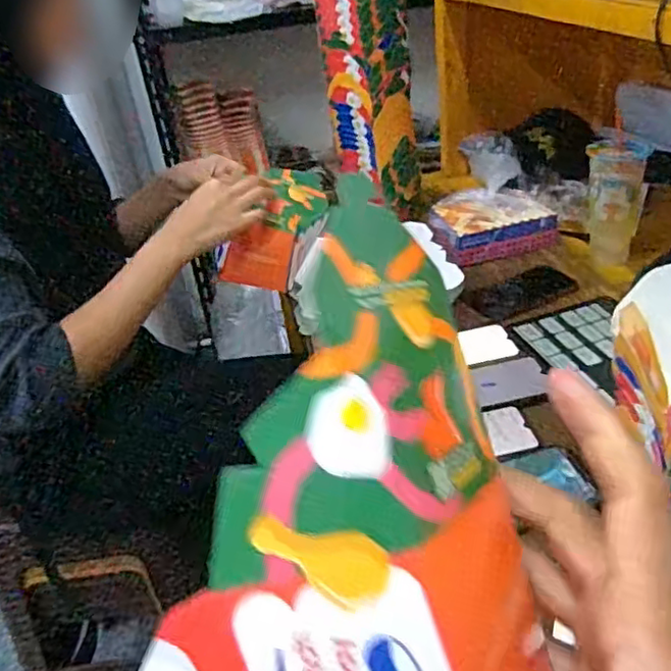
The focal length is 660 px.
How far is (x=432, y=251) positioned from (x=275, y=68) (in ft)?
3.570

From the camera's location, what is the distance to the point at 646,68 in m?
1.208

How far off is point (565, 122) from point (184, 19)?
0.953 m

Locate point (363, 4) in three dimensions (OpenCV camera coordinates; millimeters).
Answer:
(41, -479, 918)

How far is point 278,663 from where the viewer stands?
0.209 meters

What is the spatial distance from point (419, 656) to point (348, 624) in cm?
2.3

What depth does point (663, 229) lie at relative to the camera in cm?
114.1

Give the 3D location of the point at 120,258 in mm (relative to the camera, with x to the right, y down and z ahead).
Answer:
(-247, -90, 763)

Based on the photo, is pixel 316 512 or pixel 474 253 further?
pixel 474 253

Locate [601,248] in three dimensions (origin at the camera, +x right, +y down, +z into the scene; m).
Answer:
(0.395, -0.131, 0.954)

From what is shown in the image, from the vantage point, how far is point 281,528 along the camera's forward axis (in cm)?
20.7

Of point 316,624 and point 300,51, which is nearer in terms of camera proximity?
point 316,624

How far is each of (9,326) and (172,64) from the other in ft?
3.880

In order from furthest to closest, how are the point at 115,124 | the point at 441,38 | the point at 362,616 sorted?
the point at 115,124, the point at 441,38, the point at 362,616

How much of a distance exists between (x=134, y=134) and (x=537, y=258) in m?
1.137

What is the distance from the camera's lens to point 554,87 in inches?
50.75

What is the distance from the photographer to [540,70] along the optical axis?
1.279m

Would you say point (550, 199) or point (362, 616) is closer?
point (362, 616)

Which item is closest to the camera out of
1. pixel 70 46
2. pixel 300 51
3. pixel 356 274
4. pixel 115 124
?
pixel 356 274

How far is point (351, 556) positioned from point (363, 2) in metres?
0.900

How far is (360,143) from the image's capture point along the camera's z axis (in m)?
1.040

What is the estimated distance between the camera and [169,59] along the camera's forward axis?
5.305 feet

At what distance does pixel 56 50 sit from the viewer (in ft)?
4.824
